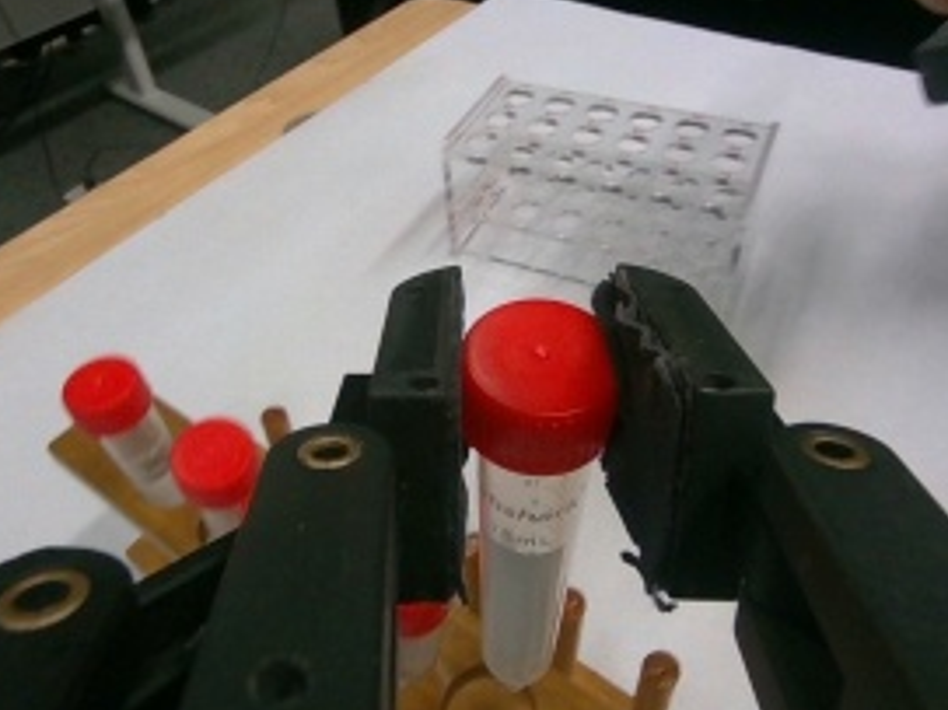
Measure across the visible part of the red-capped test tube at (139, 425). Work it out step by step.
Actual size ≈ 1.7 cm
Edges: (110, 453), (156, 410)
Size in the image = √((156 - 110)² + (453 - 410)²) = 63 px
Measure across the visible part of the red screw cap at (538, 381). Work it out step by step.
Actual size ≈ 2.0 cm
Edges: (538, 302), (538, 473)
Size in the image = 473 - 302 = 171 px
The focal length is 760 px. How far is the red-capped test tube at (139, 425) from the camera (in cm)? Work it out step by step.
Depth = focal length × actual size / size in the image = 760 × 1.7 / 63 = 20.5 cm
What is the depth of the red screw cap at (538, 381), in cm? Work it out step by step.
Depth = focal length × actual size / size in the image = 760 × 2.0 / 171 = 8.9 cm
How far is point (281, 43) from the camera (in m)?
2.056
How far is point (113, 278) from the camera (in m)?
0.440
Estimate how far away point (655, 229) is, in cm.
36.6
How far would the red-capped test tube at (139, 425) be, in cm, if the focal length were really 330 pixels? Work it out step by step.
Depth = focal length × actual size / size in the image = 330 × 1.7 / 63 = 8.9 cm
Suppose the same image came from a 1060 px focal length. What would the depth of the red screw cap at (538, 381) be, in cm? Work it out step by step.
Depth = focal length × actual size / size in the image = 1060 × 2.0 / 171 = 12.4 cm
